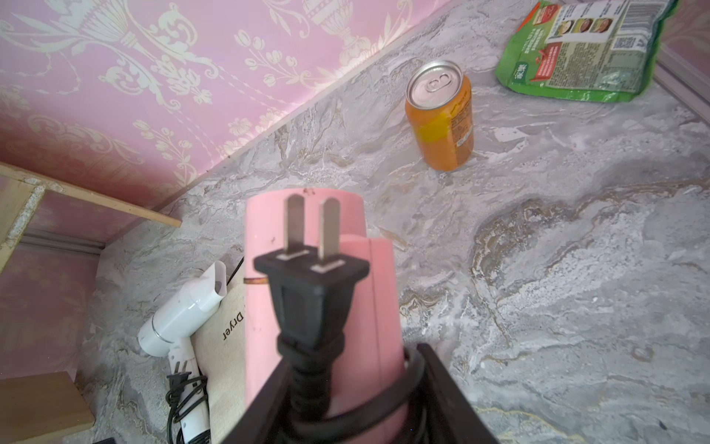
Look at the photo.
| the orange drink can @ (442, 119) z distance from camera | 24 centimetres. |
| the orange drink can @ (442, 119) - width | 6 centimetres. |
